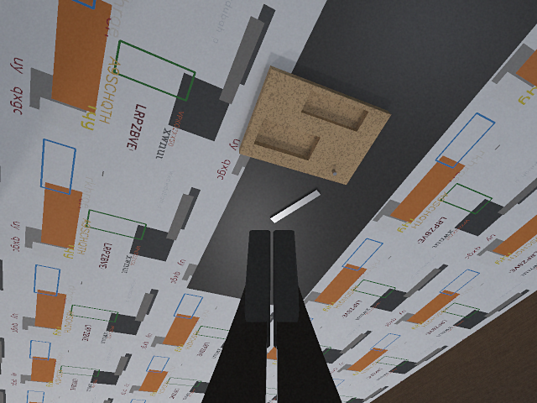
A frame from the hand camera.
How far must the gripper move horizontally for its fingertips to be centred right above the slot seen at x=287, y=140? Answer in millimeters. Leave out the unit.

105

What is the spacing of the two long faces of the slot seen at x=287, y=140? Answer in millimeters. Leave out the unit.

34

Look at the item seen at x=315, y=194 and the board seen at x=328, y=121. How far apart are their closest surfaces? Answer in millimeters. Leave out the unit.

25

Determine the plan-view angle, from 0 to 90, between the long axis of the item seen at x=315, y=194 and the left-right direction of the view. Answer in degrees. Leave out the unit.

37

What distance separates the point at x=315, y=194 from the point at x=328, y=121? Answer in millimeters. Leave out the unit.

113

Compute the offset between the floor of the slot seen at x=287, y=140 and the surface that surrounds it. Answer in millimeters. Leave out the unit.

10

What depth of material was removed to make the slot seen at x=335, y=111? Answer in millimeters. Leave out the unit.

9

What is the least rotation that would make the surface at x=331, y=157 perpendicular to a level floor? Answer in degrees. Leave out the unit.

90

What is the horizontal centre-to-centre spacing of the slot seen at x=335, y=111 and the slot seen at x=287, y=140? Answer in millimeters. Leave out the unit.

64

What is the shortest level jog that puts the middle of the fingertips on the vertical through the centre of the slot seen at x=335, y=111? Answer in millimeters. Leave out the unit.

115

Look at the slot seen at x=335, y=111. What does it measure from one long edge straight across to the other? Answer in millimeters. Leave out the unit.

27

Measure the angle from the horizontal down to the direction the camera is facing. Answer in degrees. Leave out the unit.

51

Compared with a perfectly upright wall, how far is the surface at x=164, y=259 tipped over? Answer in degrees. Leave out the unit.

90

